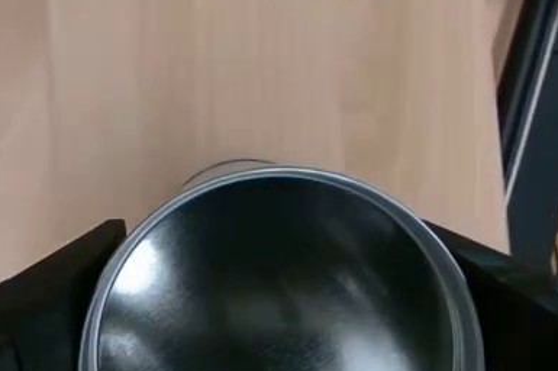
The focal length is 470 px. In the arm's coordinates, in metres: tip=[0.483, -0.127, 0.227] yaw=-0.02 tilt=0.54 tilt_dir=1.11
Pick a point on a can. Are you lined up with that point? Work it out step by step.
Can: pixel (280, 293)
Going straight down, the gripper lands at: (268, 237)
Error right in the picture ~ -0.005 m (measured parallel to the ground, though from here the point appears right of the landing spot)
Error up in the picture ~ -0.009 m
Picture right, in the arm's axes = (cos(yaw), sin(yaw)) = (cos(-0.02), sin(-0.02)) = (1.000, -0.020)
Picture up, in the arm's axes = (-sin(yaw), cos(yaw)) = (0.020, 1.000)
Move = error right * picture right + error up * picture up = -0.005 * (1.000, -0.020) + (-0.009) * (0.020, 1.000) = (-0.005, -0.009) m
New position = tip + move = (0.483, -0.127) + (-0.005, -0.009) = (0.478, -0.136) m
Distance to move = sqrt((-0.005)**2 + (-0.009)**2) = 0.010 m
Lined up (within 0.02 m)? 0.010 < 0.02, so yes
